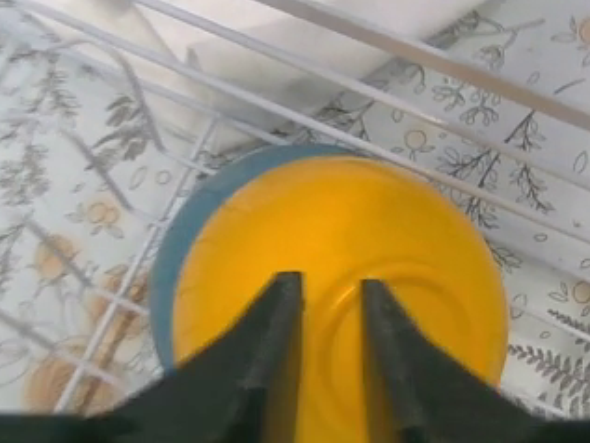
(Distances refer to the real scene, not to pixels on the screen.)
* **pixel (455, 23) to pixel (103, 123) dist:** 6.3 inches
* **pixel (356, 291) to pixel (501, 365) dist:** 2.4 inches
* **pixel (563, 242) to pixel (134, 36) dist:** 8.2 inches
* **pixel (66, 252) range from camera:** 12.6 inches
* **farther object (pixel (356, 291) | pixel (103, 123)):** pixel (103, 123)
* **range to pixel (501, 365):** 8.7 inches
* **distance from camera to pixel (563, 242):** 11.7 inches
